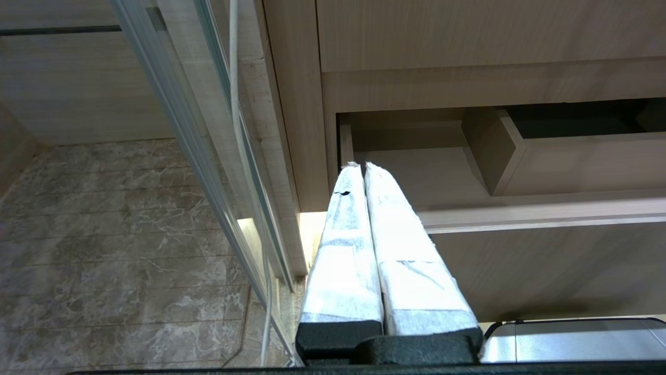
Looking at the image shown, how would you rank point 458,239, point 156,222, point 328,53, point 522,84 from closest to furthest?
point 458,239 → point 328,53 → point 522,84 → point 156,222

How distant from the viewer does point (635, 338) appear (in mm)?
465

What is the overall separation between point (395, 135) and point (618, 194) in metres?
0.417

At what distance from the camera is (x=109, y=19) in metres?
0.841

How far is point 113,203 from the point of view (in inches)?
37.10

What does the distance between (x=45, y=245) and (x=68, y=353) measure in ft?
1.089

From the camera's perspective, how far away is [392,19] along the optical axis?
39.4 centimetres

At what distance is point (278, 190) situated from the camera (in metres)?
0.532

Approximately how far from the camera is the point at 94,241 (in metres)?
0.858

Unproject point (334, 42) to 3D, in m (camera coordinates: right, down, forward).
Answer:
(0.001, -0.185, 0.412)

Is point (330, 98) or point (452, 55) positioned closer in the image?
point (452, 55)

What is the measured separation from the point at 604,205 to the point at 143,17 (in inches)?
28.02

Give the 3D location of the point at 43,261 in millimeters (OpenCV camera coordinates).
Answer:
(-714, 168, 827)

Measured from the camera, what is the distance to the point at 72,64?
922 millimetres

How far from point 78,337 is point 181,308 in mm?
209

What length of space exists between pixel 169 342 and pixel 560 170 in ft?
2.629

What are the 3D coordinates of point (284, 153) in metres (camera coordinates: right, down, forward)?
(-0.071, -0.058, 0.490)

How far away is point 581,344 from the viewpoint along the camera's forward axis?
18.31 inches

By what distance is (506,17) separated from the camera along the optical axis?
0.397m

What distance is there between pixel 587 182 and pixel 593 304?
225 mm

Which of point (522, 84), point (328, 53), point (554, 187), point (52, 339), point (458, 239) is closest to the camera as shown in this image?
point (458, 239)

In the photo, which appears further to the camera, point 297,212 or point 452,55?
point 297,212

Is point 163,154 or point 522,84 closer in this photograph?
point 522,84
